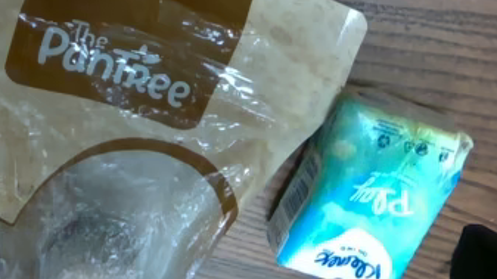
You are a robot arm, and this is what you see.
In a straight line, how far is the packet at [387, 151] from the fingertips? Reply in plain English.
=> From the end effector fingertips to the packet at [387, 151] it is 0.097 meters.
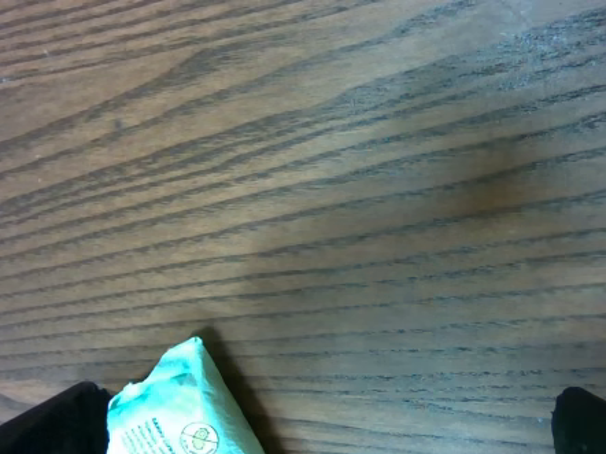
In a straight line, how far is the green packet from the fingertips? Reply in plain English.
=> From the end effector fingertips to the green packet it is 0.082 meters.
